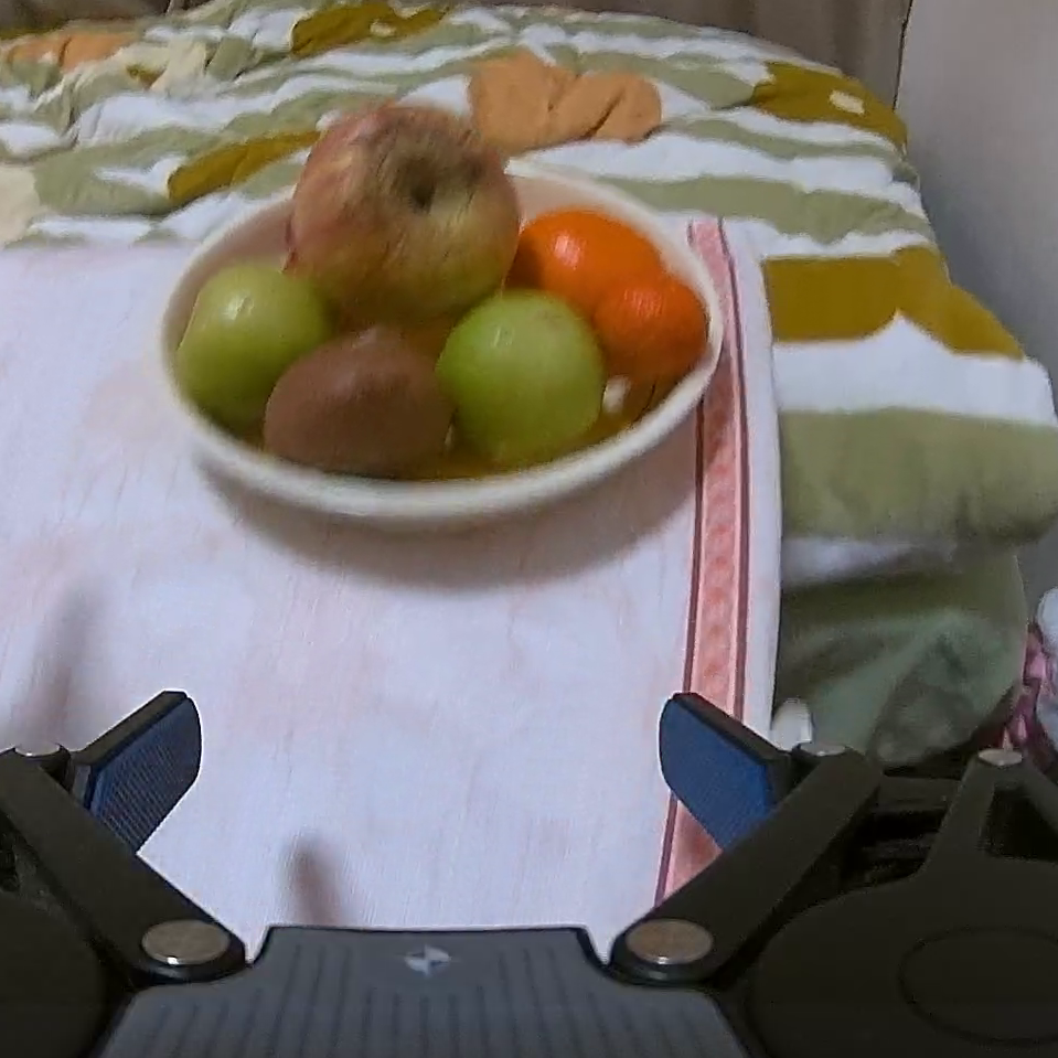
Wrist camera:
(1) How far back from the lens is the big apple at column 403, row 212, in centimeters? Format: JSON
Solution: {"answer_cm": 23}
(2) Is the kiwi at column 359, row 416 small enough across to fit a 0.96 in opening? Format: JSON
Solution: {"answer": false}
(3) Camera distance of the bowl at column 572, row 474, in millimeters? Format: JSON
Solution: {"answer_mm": 220}
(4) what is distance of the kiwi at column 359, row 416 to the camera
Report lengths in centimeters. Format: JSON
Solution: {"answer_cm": 21}
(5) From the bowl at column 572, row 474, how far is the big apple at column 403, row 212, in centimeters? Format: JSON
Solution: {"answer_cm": 9}
